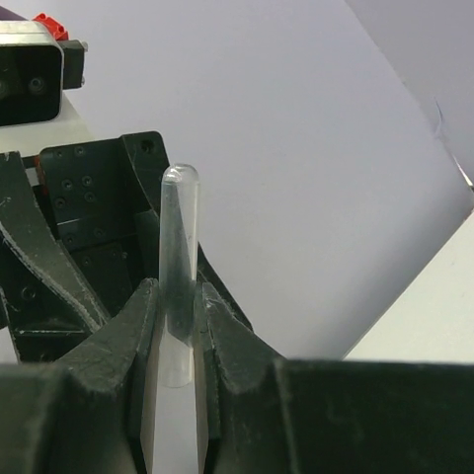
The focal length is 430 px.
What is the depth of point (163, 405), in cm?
66.0
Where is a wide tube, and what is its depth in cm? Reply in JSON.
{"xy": [179, 185], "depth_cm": 11.7}
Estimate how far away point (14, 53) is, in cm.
18.6
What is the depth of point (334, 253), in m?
0.725
